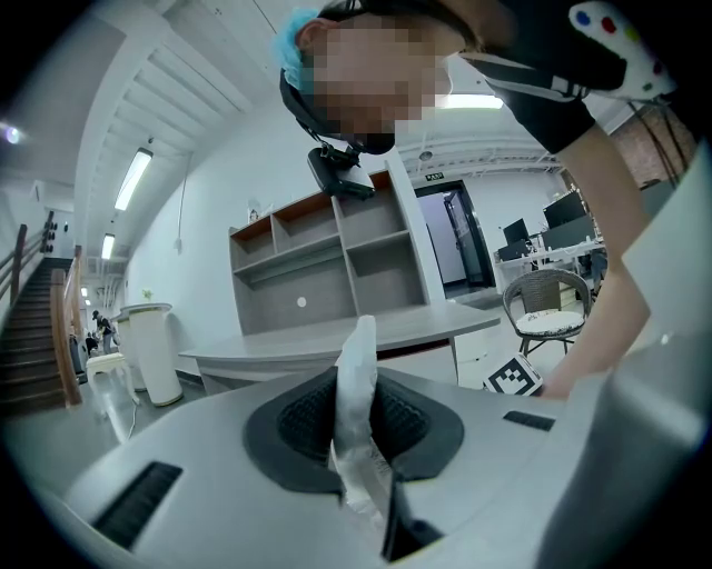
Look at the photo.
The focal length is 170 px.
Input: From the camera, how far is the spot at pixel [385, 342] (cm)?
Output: 28.5
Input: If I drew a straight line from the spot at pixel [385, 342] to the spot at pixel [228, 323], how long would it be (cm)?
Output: 111.2
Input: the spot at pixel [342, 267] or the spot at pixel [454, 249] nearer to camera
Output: spot at pixel [342, 267]
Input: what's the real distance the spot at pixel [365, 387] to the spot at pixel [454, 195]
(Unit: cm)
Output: 452.8
